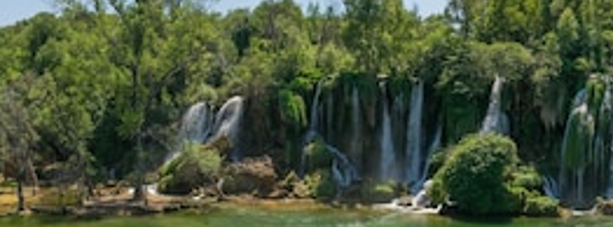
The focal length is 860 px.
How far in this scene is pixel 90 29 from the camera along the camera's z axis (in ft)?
172

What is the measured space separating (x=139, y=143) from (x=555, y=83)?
74.1 ft

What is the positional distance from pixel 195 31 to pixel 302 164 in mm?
9784

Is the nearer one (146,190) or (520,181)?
(520,181)

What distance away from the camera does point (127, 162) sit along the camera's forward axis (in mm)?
56079

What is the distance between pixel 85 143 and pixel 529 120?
84.4 ft

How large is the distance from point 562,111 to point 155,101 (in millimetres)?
22584

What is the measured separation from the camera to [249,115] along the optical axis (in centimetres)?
5360

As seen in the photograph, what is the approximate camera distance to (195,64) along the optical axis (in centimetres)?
4865

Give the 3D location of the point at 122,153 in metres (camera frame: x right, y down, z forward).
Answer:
(-11.84, 2.55, 56.78)

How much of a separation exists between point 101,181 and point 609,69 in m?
31.0

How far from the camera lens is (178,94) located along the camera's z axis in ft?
168

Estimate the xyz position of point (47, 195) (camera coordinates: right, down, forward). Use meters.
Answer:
(-14.61, 4.62, 50.09)

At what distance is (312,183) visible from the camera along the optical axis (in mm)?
47556

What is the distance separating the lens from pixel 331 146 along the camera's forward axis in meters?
50.6

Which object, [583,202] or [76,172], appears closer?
[583,202]

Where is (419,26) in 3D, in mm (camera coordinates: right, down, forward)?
(8225, -6268, 61781)

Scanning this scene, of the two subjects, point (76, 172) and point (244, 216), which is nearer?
point (244, 216)

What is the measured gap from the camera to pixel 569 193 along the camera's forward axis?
139 ft

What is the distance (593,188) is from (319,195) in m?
14.2

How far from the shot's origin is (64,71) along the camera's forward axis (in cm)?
5202
